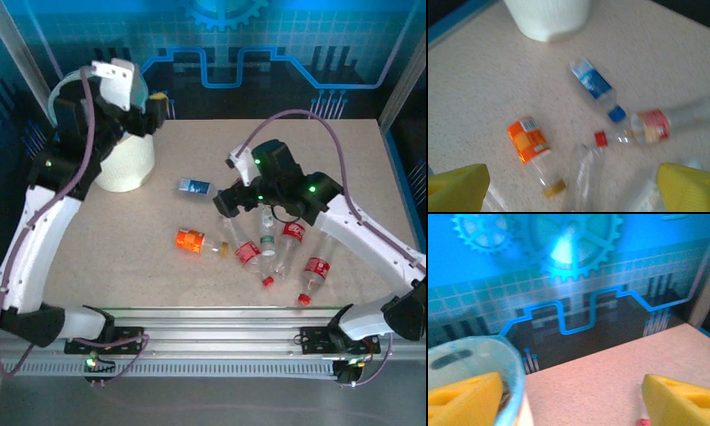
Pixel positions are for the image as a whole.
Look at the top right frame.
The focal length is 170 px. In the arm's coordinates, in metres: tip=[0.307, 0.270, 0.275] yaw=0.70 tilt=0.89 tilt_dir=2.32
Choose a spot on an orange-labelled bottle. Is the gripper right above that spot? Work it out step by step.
Orange-labelled bottle: at (527, 139)
Going straight down, the gripper lands at: (580, 182)
Gap right in the picture ≈ -0.091 m
Gap up in the picture ≈ 0.070 m
Picture right, in the arm's axes = (cos(yaw), sin(yaw)) = (cos(0.70), sin(0.70)) = (0.765, 0.644)
Picture up, in the arm's axes = (-sin(yaw), cos(yaw)) = (-0.644, 0.765)
Move = gap right * picture right + gap up * picture up = -0.091 * (0.765, 0.644) + 0.070 * (-0.644, 0.765) = (-0.115, -0.005) m
New position = tip + move = (0.307, 0.270) + (-0.115, -0.005) = (0.192, 0.265) m
Distance to move = sqrt((-0.115)^2 + (-0.005)^2) = 0.115 m
Lined up (within 0.02 m)? 0.115 >= 0.02, so no
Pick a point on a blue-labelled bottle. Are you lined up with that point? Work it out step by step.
Blue-labelled bottle: at (592, 83)
Going straight down, the gripper lands at: (580, 182)
Gap right in the picture ≈ 0.031 m
Gap up in the picture ≈ 0.182 m
Picture right, in the arm's axes = (cos(yaw), sin(yaw)) = (cos(0.70), sin(0.70)) = (0.765, 0.644)
Picture up, in the arm's axes = (-sin(yaw), cos(yaw)) = (-0.644, 0.765)
Move = gap right * picture right + gap up * picture up = 0.031 * (0.765, 0.644) + 0.182 * (-0.644, 0.765) = (-0.093, 0.159) m
New position = tip + move = (0.307, 0.270) + (-0.093, 0.159) = (0.214, 0.429) m
Distance to move = sqrt((-0.093)^2 + 0.159^2) = 0.184 m
Lined up (within 0.02 m)? 0.184 >= 0.02, so no
